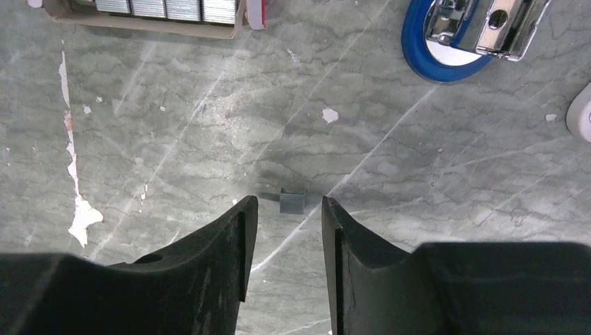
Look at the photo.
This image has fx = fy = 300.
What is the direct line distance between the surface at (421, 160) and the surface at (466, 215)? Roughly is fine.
45 mm

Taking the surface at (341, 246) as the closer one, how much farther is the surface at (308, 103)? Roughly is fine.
50 mm

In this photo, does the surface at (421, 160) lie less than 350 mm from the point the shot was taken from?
Yep

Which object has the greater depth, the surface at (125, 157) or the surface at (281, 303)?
The surface at (281, 303)

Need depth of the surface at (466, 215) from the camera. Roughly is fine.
160 mm

